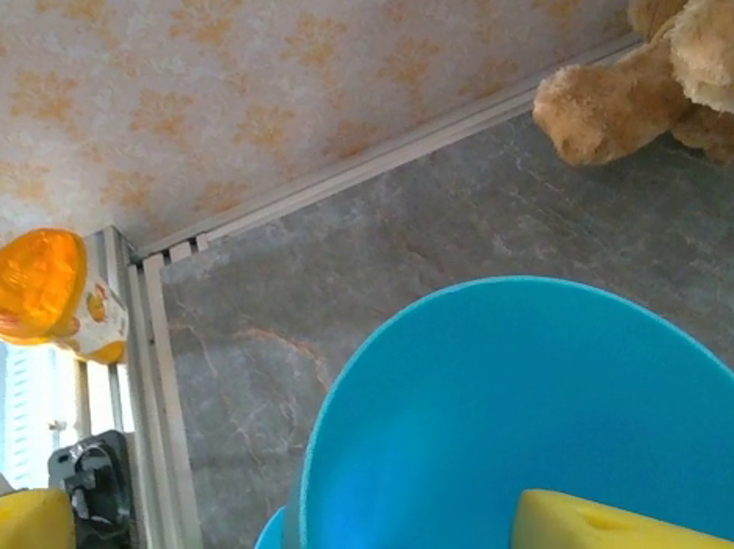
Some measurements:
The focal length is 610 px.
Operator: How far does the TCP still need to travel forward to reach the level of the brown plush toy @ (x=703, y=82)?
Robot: 10.5 inches
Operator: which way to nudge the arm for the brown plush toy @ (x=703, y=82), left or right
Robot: right
